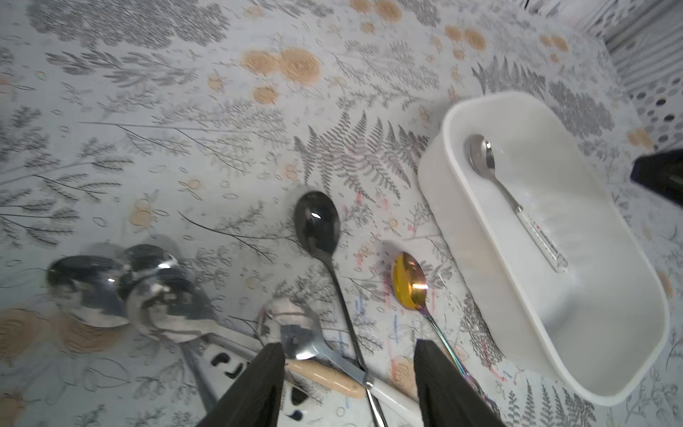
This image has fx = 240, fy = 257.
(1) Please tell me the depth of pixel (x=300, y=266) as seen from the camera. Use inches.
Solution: 8 inches.
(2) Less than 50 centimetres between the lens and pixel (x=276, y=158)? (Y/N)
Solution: Y.
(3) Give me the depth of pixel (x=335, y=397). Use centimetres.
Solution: 18 centimetres.
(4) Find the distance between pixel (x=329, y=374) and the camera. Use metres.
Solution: 0.18 metres.
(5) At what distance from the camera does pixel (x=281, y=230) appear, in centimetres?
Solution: 20 centimetres.
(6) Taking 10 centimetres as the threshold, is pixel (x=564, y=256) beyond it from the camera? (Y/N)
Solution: Y.
